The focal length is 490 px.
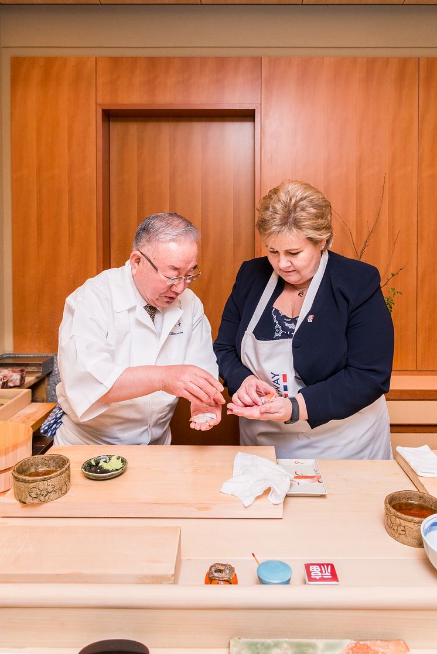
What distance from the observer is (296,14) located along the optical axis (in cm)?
318

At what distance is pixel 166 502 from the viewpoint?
133 cm

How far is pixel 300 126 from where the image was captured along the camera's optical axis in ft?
10.5

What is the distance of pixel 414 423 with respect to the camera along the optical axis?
292cm

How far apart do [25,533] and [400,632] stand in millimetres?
815

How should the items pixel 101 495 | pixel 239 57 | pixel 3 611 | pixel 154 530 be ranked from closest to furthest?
pixel 3 611
pixel 154 530
pixel 101 495
pixel 239 57

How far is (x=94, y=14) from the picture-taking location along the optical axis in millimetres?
3209

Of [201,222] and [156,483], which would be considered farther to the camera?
[201,222]

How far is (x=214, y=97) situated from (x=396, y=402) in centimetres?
226

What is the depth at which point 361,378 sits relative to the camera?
1.74 m

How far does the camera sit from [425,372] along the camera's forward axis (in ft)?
11.0

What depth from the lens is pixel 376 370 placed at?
5.73 ft

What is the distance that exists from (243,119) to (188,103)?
0.43 m

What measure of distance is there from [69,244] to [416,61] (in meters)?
2.58

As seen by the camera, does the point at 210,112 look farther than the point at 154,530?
Yes

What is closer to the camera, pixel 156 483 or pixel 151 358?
pixel 156 483

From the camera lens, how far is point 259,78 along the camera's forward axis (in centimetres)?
317

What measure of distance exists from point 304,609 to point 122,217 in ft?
9.95

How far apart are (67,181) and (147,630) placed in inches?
116

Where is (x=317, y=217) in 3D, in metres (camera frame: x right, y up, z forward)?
(0.35, 0.39, 1.71)

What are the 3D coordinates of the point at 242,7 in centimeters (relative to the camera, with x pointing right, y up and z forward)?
(16, 208, 317)

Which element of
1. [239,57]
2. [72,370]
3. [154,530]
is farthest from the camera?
[239,57]

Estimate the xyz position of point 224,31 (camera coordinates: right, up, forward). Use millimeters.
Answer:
(40, 1934, 3184)
